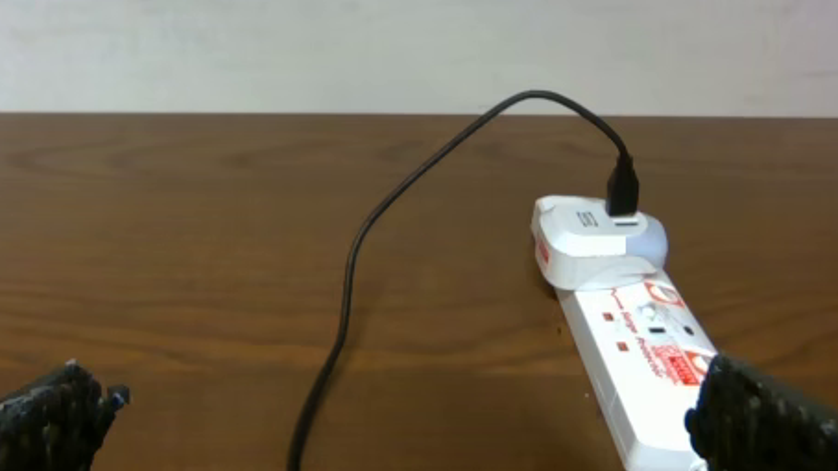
Measure the sideways offset of the white adapter at (645, 350) from the jaws. right: 5.1 inches
Along the line the hand is pointing, how far ahead of the fingertips does the white adapter at (645, 350) lie? approximately 6.7 inches
